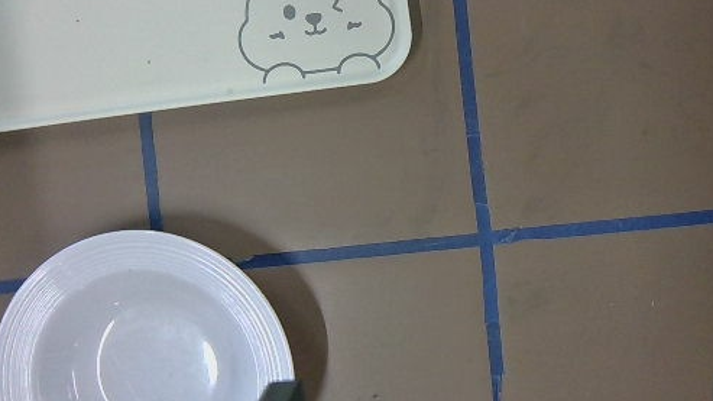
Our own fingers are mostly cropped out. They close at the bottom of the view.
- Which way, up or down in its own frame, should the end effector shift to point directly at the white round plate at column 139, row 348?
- down
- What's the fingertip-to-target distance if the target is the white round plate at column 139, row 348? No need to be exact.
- 43cm
